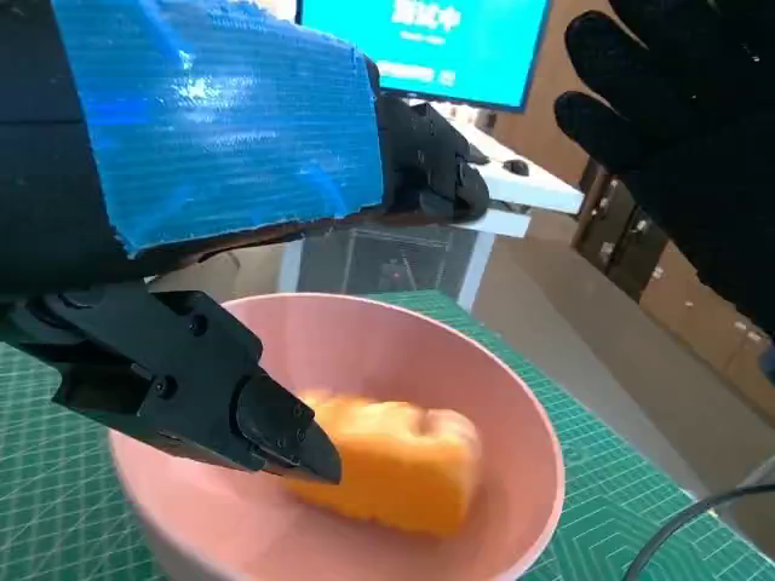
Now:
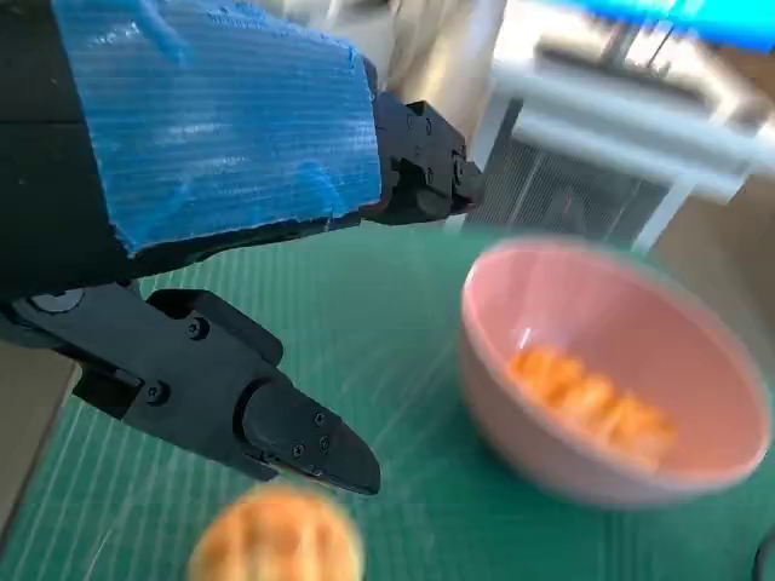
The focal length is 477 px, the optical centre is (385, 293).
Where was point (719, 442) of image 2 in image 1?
[523, 494]
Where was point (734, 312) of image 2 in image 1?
[567, 342]
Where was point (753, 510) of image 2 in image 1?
[597, 560]
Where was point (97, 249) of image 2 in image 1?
on the gripper
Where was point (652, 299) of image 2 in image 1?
[428, 332]
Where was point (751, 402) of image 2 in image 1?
[546, 429]
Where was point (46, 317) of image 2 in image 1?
on the gripper
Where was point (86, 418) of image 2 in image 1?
out of view
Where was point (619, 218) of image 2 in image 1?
[441, 273]
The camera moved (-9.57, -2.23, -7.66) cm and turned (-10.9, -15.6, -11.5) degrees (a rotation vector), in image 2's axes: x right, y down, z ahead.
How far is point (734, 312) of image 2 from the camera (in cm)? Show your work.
In image 1: (567, 342)
Lens distortion: small
Without the rotation = (567, 342) rotated by (10.9, 15.6, 11.5) degrees = (727, 307)
Parallax in x = 727 - 734 = -7 px, too small to triangulate
Depth by eye ≈ 180.7 cm
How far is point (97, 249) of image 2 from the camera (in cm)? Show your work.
In image 1: it moves with the camera, so can't triangulate
Depth by eye ≈ 5.3 cm
